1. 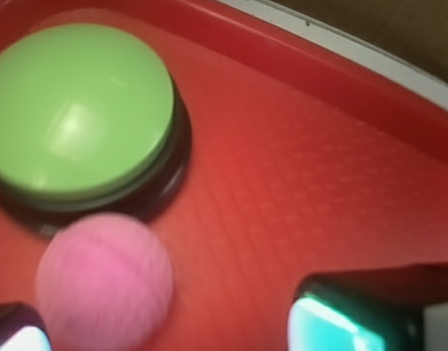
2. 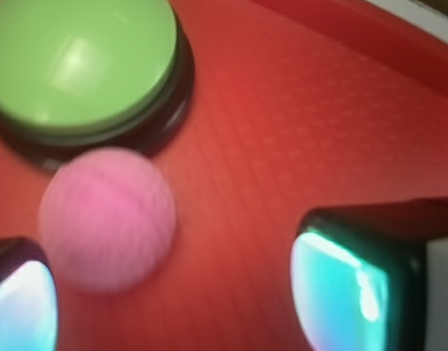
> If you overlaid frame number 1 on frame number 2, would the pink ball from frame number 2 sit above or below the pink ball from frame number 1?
Above
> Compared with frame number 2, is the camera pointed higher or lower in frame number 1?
Higher
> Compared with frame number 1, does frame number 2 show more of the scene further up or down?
Down
